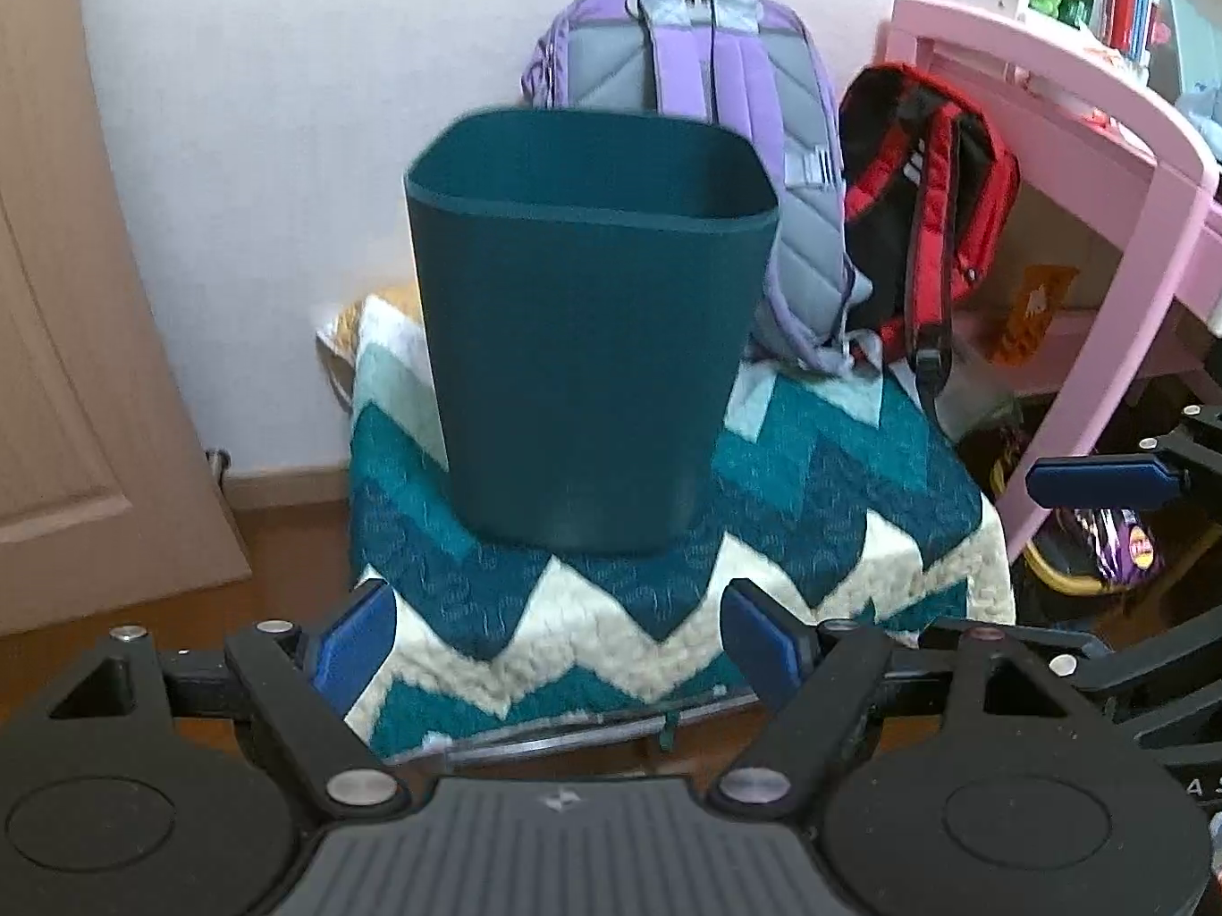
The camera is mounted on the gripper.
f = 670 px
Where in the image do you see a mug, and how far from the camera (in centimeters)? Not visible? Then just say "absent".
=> absent
Give a pixel on a teal trash bin, and its distance along the optical axis in centimeters. Not visible? Then just say "absent".
=> (585, 335), 38 centimeters
Locate the zigzag blanket and estimate the distance from the camera (centimeters). Not visible? Then just say "absent".
=> (656, 612), 50 centimeters
Is there a purple backpack in this image?
=> yes
Do you have the red backpack in sight?
=> yes
